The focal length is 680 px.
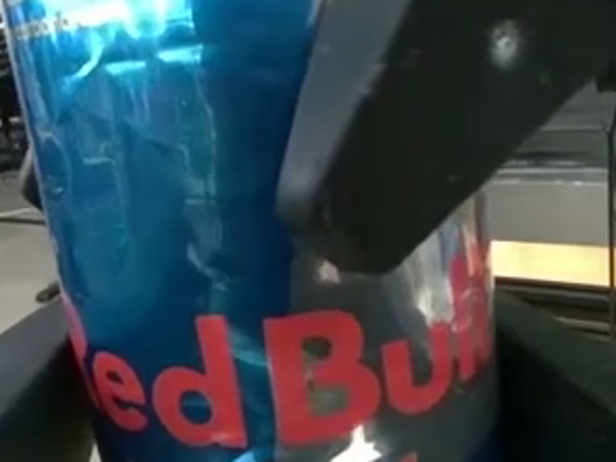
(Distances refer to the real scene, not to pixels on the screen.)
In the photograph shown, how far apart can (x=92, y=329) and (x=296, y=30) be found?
0.129 ft

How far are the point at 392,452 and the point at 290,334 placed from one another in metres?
0.018

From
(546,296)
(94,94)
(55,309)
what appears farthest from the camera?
(546,296)

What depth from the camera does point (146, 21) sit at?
0.060 meters

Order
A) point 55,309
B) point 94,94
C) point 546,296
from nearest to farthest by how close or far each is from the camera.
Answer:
point 94,94 → point 55,309 → point 546,296

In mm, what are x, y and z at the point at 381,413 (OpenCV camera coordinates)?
(7, 19, 72)

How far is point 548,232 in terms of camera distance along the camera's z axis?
275.5cm

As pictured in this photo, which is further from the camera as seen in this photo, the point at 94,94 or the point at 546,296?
the point at 546,296

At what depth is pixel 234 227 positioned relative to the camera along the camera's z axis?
64 mm

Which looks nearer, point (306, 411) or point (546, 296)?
point (306, 411)

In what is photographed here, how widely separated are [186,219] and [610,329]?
0.457m

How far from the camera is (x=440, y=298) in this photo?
73mm

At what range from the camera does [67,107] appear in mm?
66

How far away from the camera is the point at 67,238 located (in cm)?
7.2

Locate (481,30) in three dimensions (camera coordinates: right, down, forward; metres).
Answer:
(0.014, -0.016, 0.056)

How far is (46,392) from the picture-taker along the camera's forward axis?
2.87 inches

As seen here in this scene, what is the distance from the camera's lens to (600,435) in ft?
0.236

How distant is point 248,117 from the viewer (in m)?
0.062

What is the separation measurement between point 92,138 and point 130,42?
0.035ft

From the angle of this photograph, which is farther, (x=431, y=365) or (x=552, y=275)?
(x=552, y=275)

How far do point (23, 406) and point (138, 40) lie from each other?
39 mm

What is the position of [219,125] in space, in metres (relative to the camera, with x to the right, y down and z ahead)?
(-0.008, -0.010, 0.062)

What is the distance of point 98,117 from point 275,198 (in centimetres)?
2.0
